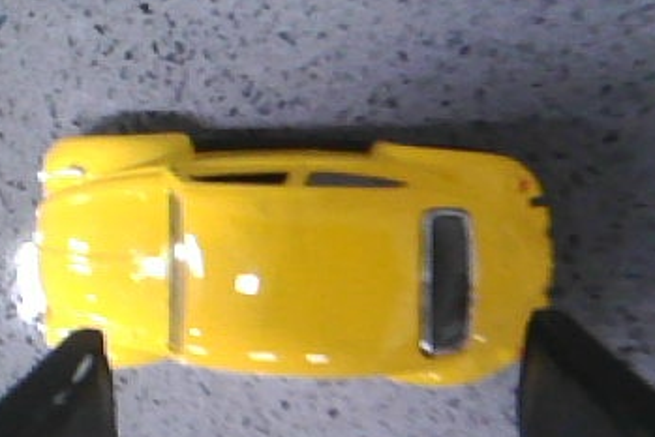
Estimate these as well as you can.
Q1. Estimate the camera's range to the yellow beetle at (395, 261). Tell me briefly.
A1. Around 16.3 centimetres.

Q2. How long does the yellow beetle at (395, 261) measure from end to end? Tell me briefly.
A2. It's 10.2 centimetres long.

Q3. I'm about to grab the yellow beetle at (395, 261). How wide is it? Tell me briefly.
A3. Probably around 4.2 centimetres.

